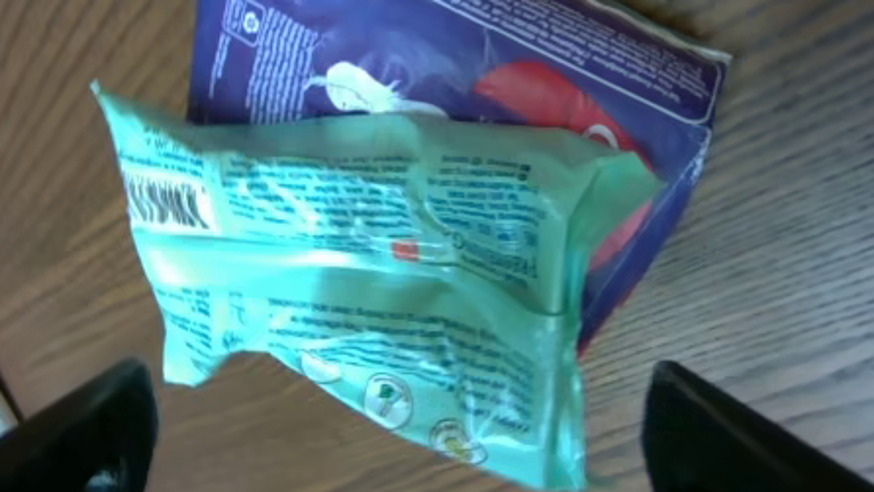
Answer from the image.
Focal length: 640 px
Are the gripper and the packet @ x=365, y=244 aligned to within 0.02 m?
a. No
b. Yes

b.

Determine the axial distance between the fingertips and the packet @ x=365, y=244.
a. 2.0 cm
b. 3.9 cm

b.

